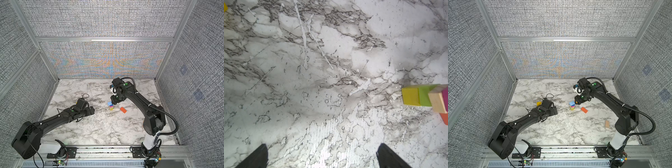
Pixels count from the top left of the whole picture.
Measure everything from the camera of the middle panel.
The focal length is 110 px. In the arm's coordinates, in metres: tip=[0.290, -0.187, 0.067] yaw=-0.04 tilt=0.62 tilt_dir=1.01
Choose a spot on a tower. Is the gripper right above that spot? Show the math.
Tower: at (435, 97)
Where the gripper would land: (305, 129)
Gap right in the picture ≈ 0.175 m
Gap up in the picture ≈ 0.038 m
Picture right, in the arm's axes = (cos(yaw), sin(yaw)) = (cos(-0.04), sin(-0.04)) = (0.999, -0.040)
Picture up, in the arm's axes = (-sin(yaw), cos(yaw)) = (0.040, 0.999)
Move = gap right * picture right + gap up * picture up = 0.175 * (0.999, -0.040) + 0.038 * (0.040, 0.999) = (0.176, 0.031) m
Target = tip + move = (0.290, -0.187) + (0.176, 0.031) = (0.466, -0.156) m
Length of the move = sqrt(0.176^2 + 0.031^2) = 0.179 m
Lined up (within 0.02 m)? 0.179 >= 0.02, so no
